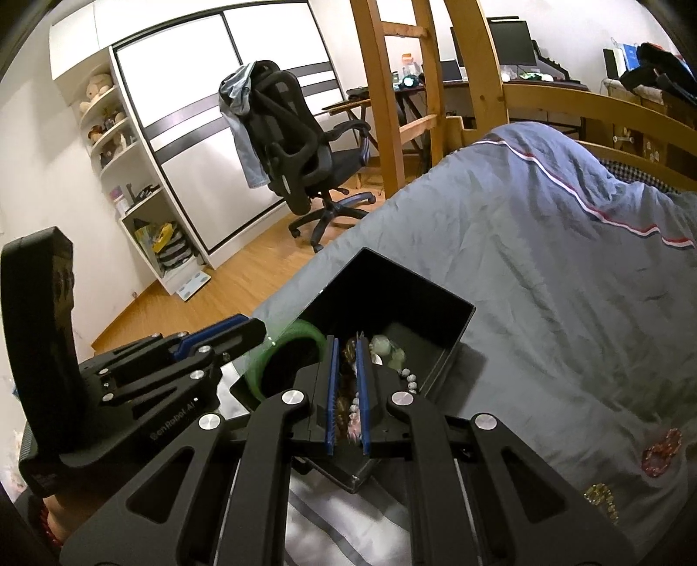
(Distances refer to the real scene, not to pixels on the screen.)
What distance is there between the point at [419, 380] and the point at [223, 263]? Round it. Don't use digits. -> Seventy-five inches.
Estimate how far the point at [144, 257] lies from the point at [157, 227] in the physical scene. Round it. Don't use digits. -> Ten inches.
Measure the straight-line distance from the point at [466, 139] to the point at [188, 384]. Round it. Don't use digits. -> Thirty-four inches.
